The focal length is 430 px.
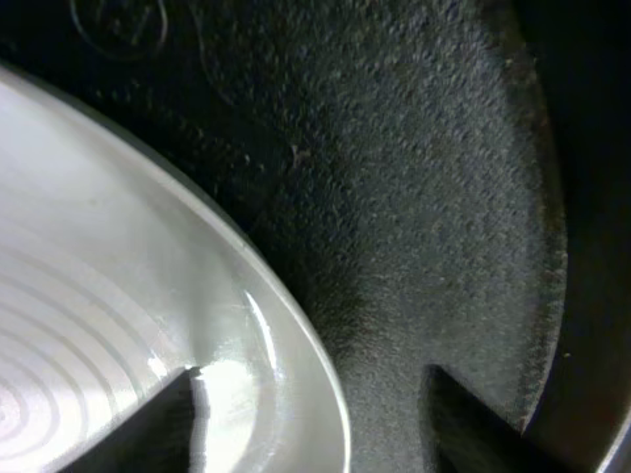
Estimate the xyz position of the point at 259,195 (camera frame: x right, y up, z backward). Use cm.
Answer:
(-1.1, 0.8, -8.2)

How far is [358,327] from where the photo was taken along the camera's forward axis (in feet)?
0.332

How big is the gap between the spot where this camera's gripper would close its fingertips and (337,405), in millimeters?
18

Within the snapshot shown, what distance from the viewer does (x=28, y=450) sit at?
121 millimetres

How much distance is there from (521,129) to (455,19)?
2.3 centimetres

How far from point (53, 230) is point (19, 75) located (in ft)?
0.119

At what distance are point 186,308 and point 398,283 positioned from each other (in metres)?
0.048

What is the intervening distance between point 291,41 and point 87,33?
32 millimetres

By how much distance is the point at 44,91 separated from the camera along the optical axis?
0.078 metres

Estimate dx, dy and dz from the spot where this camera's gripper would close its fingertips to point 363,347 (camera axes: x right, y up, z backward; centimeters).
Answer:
(1.2, 0.7, -0.9)

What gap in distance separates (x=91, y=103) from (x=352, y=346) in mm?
76

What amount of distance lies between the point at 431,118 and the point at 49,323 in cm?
10.6

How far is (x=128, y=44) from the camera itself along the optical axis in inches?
2.67

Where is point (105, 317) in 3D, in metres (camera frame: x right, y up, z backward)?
(-0.052, -0.020, -0.106)

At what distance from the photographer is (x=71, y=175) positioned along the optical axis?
9.0 cm

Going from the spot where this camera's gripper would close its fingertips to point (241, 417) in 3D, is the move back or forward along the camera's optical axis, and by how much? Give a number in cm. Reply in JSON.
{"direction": "forward", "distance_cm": 1.8}

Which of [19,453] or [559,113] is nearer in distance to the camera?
[559,113]

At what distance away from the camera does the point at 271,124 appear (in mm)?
74

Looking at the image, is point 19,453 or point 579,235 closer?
point 579,235

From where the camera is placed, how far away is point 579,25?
0.068 m

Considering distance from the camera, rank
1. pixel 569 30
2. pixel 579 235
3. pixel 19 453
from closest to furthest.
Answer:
pixel 569 30
pixel 579 235
pixel 19 453

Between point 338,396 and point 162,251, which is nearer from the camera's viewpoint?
point 162,251

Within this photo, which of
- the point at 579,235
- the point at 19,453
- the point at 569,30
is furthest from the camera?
the point at 19,453

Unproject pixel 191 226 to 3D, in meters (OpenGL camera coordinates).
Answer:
(-0.024, 0.002, -0.082)

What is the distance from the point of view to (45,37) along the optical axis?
67mm

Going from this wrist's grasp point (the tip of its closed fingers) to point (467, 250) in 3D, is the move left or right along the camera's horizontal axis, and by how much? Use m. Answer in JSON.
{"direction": "right", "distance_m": 0.033}

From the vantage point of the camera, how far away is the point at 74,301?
0.350 feet
